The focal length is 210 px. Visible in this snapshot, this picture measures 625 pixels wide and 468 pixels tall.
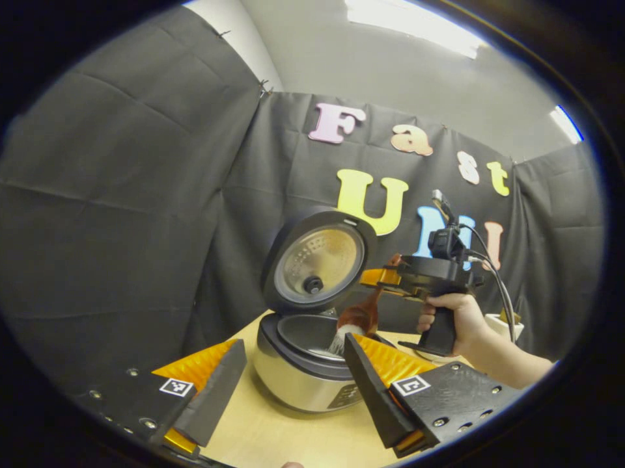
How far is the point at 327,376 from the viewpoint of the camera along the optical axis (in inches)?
8.59

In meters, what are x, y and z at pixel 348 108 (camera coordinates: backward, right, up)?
(-1.081, 0.249, 0.906)

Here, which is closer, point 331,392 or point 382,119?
point 331,392

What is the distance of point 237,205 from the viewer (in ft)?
2.991

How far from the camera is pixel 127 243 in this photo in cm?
45.0

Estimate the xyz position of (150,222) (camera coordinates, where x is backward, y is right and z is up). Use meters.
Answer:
(-0.537, -0.535, 0.046)

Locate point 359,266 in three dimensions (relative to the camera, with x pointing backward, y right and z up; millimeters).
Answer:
(-501, 118, -90)

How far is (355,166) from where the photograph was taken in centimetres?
99.9

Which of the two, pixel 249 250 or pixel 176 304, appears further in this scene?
pixel 249 250

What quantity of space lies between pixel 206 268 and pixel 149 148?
641mm

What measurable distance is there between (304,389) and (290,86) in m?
3.418

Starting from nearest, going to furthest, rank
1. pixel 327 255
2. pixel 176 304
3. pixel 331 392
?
pixel 331 392 → pixel 327 255 → pixel 176 304

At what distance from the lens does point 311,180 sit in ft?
3.210

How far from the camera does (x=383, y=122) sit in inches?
41.55

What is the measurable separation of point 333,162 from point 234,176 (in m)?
0.504

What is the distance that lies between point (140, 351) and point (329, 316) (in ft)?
2.295

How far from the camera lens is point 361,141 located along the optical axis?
3.368 feet

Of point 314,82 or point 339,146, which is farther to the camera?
point 314,82

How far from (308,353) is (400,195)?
92.3cm

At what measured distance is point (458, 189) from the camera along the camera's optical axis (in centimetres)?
95.5

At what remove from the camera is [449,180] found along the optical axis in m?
0.964

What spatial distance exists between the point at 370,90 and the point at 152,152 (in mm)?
2603

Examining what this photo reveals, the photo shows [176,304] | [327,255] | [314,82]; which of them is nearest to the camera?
[327,255]
